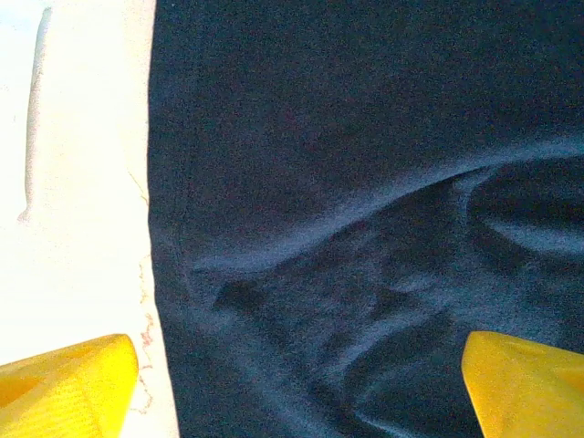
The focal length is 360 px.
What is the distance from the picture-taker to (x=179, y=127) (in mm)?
159

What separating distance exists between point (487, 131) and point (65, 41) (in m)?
0.189

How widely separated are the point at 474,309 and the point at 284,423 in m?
0.104

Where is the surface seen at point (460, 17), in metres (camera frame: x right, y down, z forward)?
(0.060, -0.072, 0.128)

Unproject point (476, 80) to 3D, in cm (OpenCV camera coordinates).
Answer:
(6.7, -5.0, 13.0)

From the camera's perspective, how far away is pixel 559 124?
12.6cm

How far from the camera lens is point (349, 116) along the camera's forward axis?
142mm

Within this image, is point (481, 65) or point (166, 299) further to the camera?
point (166, 299)

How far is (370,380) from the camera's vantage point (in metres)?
0.159

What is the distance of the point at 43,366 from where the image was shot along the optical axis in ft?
0.241

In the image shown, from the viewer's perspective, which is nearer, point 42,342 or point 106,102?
point 106,102

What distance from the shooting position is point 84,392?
0.074 m

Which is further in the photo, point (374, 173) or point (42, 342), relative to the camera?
point (42, 342)

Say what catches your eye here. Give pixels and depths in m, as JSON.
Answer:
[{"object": "navy cloth", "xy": [365, 182], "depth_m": 0.145}]

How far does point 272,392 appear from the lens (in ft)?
0.564

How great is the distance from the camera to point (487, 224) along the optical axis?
137mm

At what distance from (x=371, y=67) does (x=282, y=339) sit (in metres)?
0.123

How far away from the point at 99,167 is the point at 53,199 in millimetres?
34
